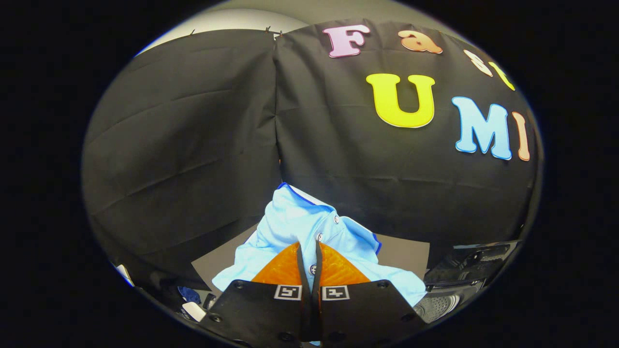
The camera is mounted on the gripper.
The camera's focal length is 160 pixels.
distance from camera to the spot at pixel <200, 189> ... 0.568 m
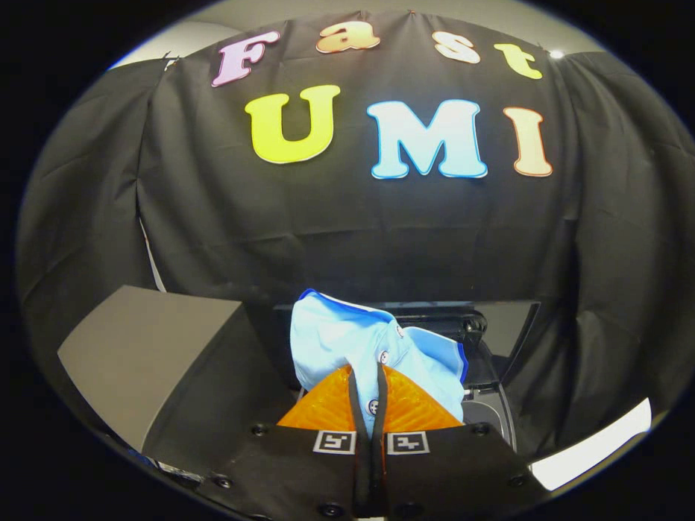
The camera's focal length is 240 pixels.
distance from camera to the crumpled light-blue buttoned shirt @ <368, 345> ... 0.139 m
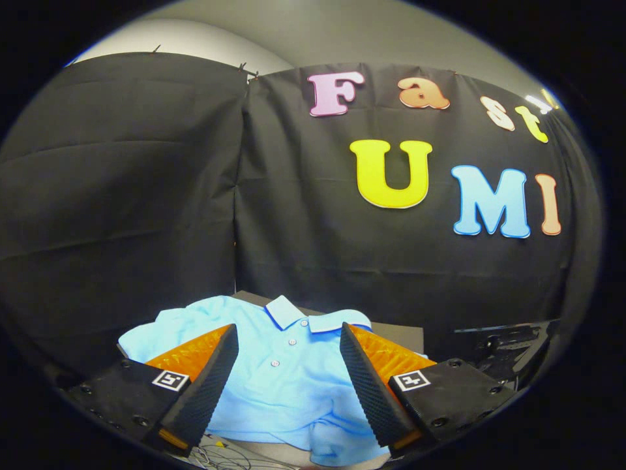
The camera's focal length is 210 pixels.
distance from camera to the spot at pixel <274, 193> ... 0.840 m
